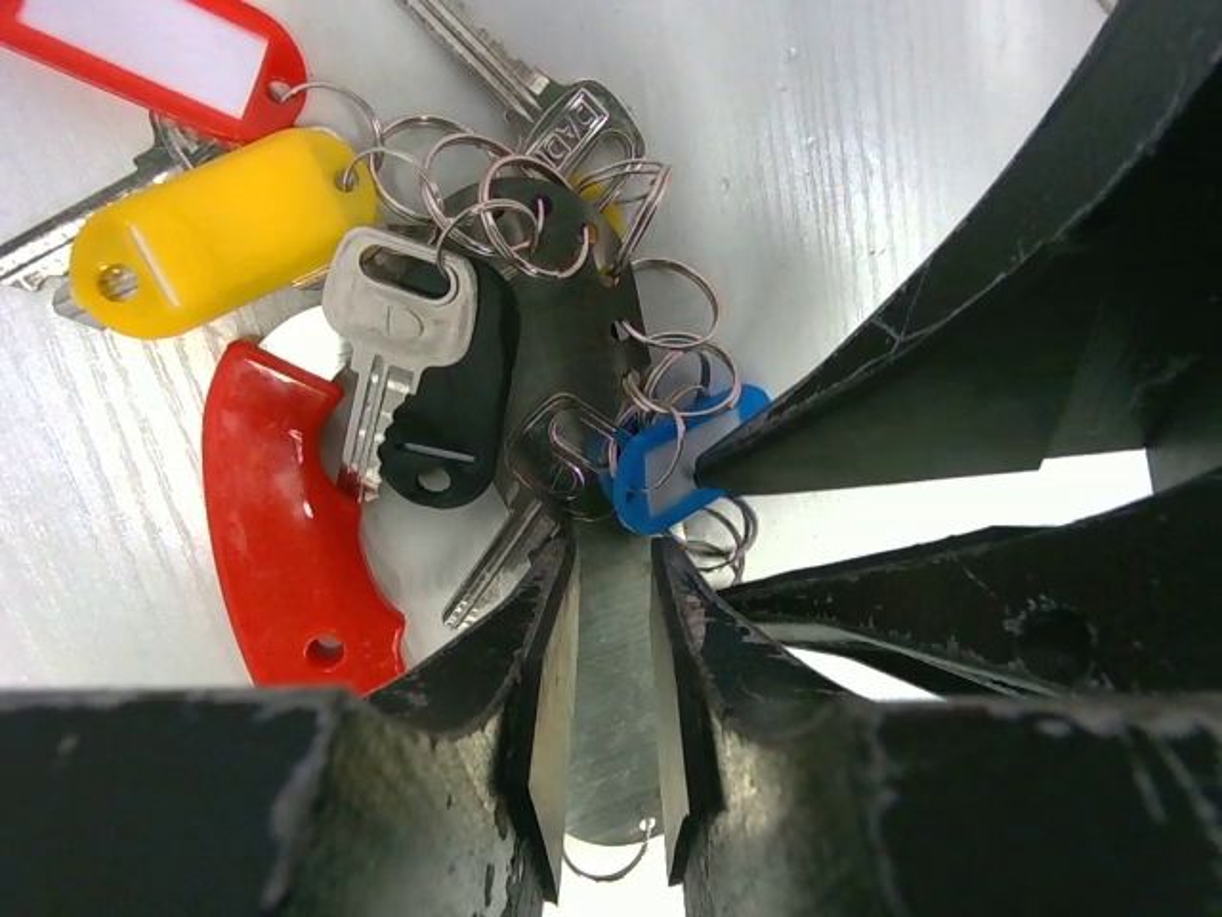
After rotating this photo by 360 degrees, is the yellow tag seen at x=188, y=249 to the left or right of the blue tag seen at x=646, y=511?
left
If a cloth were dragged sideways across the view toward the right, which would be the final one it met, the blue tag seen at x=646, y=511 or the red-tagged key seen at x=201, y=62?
the blue tag
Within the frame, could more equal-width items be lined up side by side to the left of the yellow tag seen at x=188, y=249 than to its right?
no
